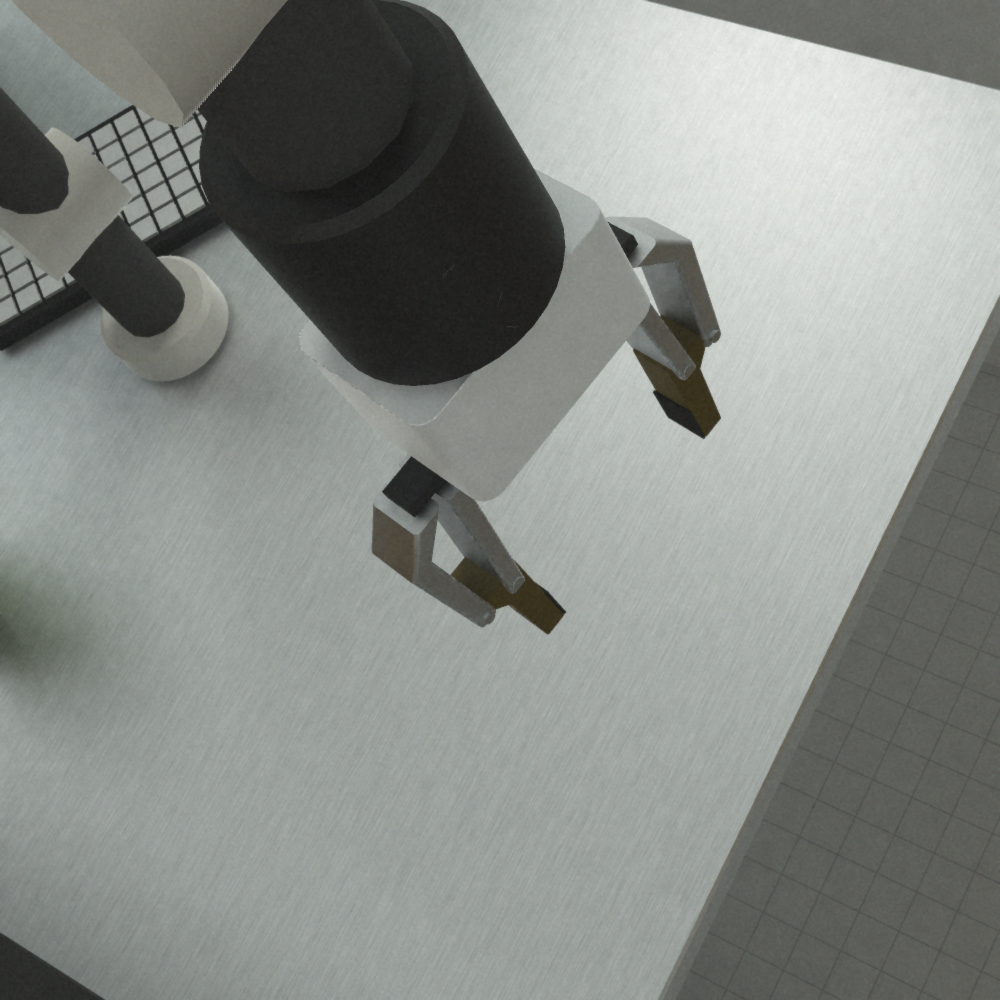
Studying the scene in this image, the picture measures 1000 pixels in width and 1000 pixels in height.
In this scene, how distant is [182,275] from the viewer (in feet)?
3.690

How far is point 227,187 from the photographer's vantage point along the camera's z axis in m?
0.408

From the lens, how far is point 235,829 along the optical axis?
3.267 ft

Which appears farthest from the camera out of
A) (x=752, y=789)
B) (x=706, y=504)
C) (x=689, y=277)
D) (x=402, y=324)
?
(x=706, y=504)

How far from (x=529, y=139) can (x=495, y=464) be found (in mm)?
689

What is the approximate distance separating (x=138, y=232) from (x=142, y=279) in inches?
4.68

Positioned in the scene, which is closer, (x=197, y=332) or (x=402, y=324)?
(x=402, y=324)

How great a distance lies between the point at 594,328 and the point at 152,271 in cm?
65.0

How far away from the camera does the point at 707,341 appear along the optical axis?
1.861 ft

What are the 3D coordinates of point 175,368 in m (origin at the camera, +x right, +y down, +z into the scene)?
(-0.215, -0.087, 1.120)

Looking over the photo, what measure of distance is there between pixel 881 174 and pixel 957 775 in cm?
92.9

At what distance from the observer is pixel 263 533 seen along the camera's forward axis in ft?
3.510

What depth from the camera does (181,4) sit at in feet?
1.070

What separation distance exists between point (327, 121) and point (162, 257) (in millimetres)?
785

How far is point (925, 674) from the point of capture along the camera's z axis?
1840 mm

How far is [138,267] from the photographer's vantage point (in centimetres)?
106.1

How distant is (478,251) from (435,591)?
5.54 inches

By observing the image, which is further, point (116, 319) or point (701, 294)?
point (116, 319)

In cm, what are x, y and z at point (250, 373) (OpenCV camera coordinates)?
(-16.6, -8.4, 112.1)

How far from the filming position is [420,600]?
1.019 m

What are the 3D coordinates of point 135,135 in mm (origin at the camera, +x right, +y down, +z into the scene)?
(-261, -261, 1211)

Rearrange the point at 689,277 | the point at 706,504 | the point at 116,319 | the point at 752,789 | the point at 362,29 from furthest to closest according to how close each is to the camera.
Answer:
the point at 116,319 > the point at 706,504 > the point at 752,789 > the point at 689,277 > the point at 362,29

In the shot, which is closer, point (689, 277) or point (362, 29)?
point (362, 29)
